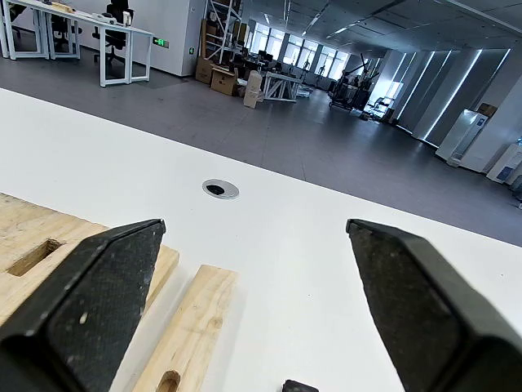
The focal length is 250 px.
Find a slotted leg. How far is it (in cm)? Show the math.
Pixel: (192, 327)
Edge pixels: (168, 324), (213, 348)
Size in the image = sqrt((213 - 168)^2 + (348 - 324)^2) = 51 px
Actual size: about 3.6 cm
Depth = focal length * actual size / size in the image = 250 * 3.6 / 51 = 17.6 cm
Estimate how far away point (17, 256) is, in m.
0.17
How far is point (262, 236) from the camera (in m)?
0.32
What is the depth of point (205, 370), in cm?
15.5
